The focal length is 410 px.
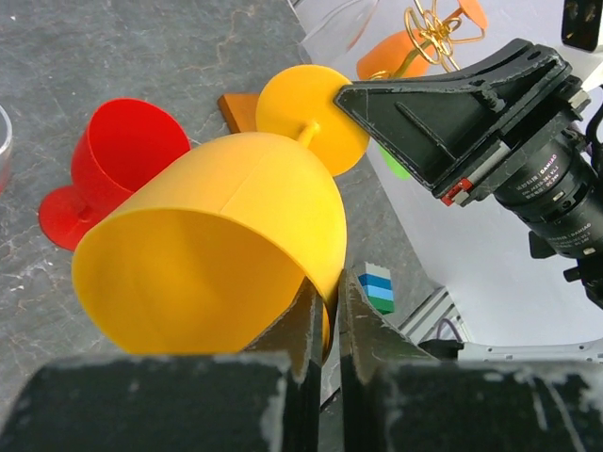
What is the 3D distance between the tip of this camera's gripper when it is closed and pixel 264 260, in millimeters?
34

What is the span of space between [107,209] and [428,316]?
0.634 meters

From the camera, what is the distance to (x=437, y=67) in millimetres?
501

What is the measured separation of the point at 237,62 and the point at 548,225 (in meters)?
0.586

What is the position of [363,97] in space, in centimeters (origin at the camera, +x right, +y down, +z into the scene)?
(3.6, -7.5, 23.4)

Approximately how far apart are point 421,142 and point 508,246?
621mm

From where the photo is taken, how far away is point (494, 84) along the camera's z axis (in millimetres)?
213

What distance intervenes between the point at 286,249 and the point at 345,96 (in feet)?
0.501

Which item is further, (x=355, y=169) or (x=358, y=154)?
(x=355, y=169)

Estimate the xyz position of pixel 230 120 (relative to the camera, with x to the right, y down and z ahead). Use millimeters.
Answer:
(-105, -159, 623)

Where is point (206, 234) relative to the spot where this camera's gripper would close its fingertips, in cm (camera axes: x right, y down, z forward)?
(-5.0, -1.6, 1.7)

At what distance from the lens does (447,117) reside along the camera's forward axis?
23.3cm

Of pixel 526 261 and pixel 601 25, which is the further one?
pixel 526 261

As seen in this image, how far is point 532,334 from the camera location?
30.36 inches

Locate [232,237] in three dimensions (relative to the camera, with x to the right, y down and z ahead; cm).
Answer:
(-2.7, 0.5, 16.8)

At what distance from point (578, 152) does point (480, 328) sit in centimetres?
69.8

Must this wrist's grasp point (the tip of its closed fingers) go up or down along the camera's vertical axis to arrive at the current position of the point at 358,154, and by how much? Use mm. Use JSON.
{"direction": "up", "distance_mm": 64}

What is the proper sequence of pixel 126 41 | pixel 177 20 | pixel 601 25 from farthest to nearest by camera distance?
pixel 177 20, pixel 126 41, pixel 601 25

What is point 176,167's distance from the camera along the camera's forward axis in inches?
5.40

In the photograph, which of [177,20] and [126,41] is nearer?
[126,41]

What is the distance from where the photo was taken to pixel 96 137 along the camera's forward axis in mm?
346

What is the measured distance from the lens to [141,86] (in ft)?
1.827

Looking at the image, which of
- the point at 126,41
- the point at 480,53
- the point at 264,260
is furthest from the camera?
the point at 480,53

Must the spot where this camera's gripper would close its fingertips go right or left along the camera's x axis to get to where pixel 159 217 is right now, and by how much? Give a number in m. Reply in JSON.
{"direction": "left", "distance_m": 0.064}

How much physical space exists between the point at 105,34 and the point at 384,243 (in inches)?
21.88

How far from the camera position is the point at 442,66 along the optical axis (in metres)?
0.488

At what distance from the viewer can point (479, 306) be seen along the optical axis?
83.4 cm
